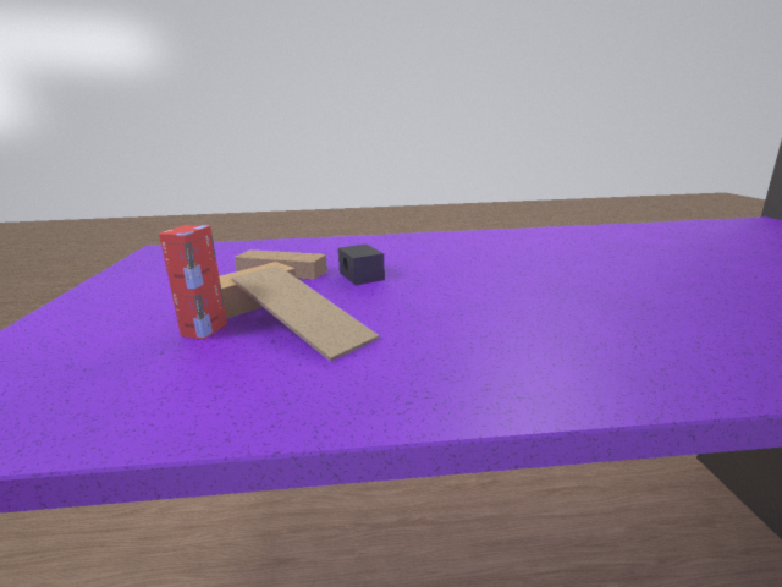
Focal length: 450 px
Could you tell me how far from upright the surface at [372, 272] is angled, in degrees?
0°
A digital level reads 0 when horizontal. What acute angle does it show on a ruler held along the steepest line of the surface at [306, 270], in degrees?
90°
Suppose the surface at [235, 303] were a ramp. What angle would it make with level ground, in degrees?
90°
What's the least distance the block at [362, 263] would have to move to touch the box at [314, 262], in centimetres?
2.2 cm
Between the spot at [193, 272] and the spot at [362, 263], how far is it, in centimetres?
22.4 cm
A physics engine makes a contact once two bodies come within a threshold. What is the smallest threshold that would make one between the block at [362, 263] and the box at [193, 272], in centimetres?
17.8 cm
